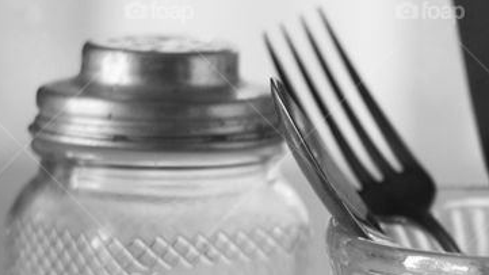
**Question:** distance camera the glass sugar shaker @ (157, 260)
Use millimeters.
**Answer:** approximately 716 mm

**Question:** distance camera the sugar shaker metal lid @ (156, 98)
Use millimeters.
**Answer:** approximately 688 mm

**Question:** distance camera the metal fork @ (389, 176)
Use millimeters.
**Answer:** approximately 685 mm

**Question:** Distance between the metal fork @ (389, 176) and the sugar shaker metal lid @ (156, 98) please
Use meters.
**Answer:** approximately 0.067 m

